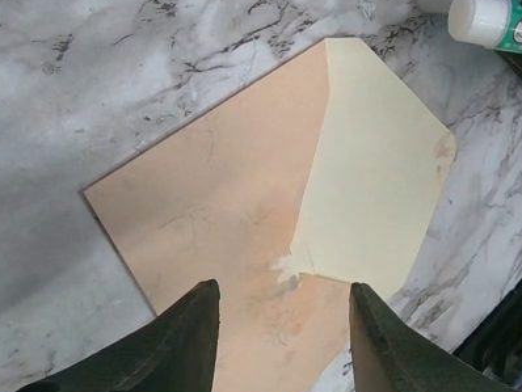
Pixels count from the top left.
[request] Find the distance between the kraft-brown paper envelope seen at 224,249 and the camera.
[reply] approximately 0.204 m
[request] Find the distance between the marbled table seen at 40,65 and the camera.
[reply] approximately 0.144 m
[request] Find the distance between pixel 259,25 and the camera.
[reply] approximately 0.188 m
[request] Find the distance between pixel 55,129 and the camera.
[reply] approximately 0.151 m
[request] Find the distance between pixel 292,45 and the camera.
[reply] approximately 0.201 m
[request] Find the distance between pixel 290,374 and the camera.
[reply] approximately 0.253 m
